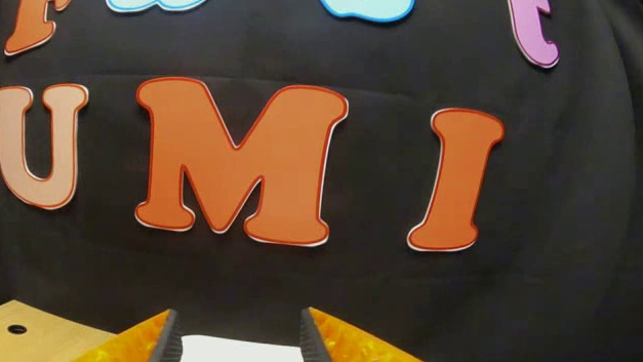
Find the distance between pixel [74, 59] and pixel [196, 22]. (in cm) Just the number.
25.2
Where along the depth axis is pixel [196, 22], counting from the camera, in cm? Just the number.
46.9
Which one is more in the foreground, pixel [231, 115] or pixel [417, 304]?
pixel [231, 115]
